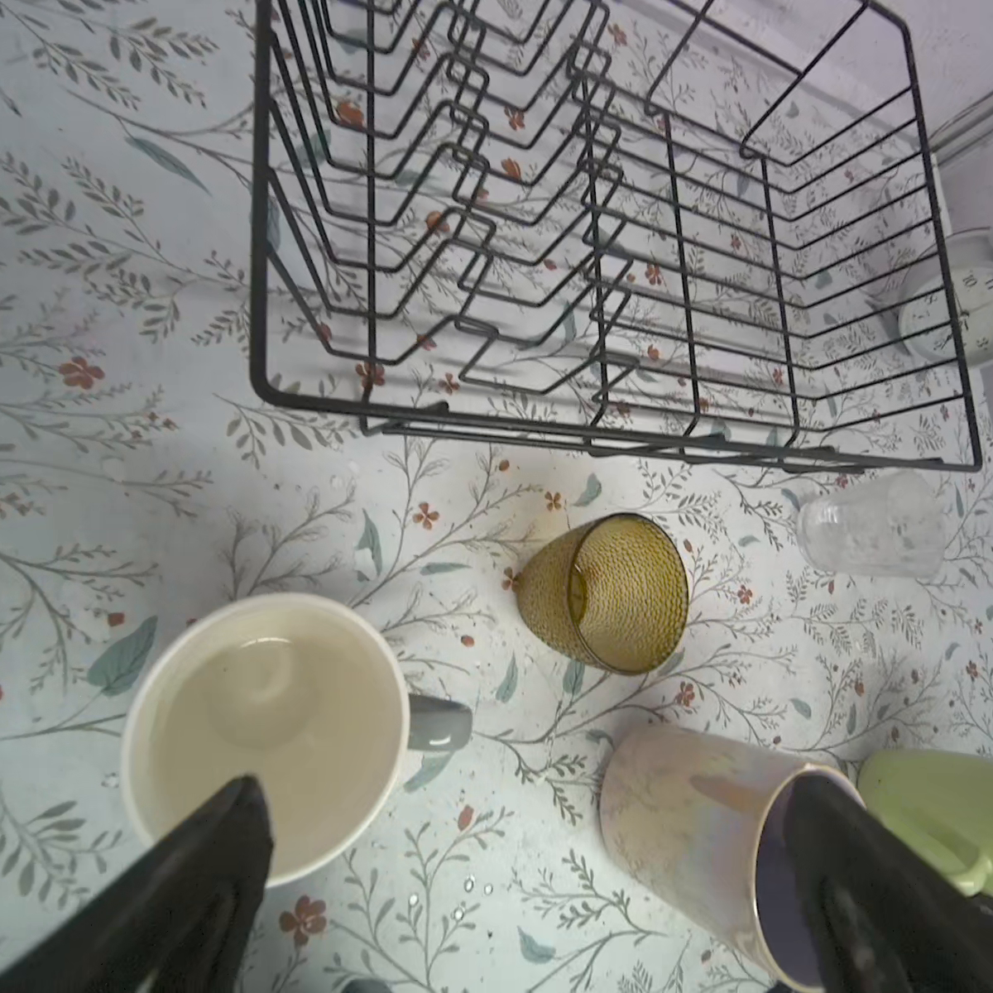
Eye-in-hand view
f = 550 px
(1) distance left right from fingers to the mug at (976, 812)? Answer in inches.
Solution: 11.1in right
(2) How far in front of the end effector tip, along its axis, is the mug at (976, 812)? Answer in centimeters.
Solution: ~17.1cm
